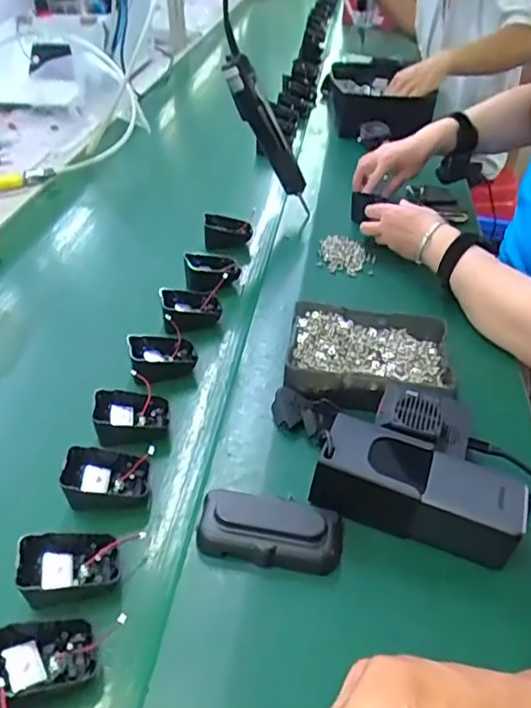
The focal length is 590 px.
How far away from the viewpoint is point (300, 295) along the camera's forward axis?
0.743m

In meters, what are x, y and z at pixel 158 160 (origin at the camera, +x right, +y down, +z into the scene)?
(-0.230, -0.416, 1.257)

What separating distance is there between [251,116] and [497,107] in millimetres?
385

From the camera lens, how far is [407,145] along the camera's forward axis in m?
0.920

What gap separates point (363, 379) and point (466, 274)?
212 millimetres

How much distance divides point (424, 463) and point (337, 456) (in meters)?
0.068

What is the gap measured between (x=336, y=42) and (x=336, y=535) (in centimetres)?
173.0

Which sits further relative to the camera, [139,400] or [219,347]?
[219,347]

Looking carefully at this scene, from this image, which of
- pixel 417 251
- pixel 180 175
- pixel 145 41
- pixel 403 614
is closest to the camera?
pixel 403 614

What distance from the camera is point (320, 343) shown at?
0.606 meters

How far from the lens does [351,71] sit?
1322 mm

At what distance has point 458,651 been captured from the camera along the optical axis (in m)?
0.414

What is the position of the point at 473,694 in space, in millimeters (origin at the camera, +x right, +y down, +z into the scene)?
(85, 139, 239)

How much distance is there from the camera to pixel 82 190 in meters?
1.022

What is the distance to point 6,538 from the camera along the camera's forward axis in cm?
47.1

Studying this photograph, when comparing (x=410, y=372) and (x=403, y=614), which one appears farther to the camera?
(x=410, y=372)

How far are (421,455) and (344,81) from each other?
1.097m

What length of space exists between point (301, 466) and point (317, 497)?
61mm

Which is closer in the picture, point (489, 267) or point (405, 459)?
point (405, 459)

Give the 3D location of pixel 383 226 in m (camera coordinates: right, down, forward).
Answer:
(0.156, -0.168, 0.768)

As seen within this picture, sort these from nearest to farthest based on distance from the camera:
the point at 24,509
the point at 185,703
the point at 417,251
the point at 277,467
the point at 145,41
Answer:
the point at 185,703
the point at 24,509
the point at 277,467
the point at 417,251
the point at 145,41

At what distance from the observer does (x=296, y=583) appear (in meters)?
0.431

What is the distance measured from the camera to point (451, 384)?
55.1 centimetres
